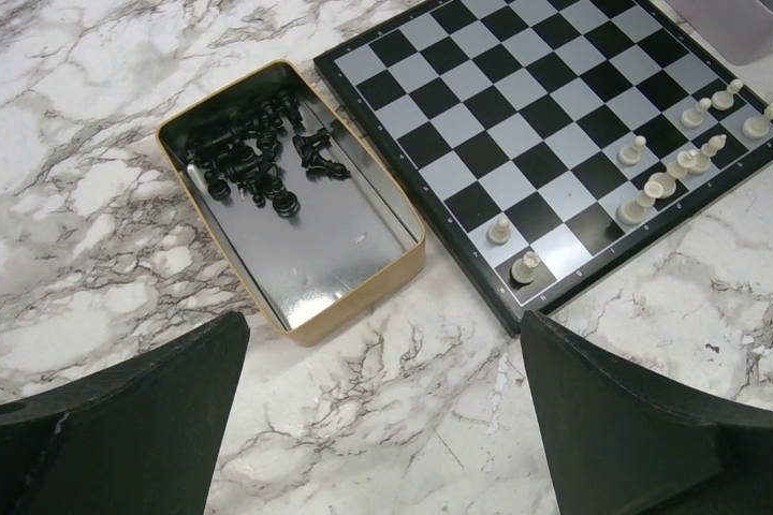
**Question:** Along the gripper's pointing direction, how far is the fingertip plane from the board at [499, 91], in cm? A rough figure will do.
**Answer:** 27 cm

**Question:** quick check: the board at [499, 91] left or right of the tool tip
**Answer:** Right

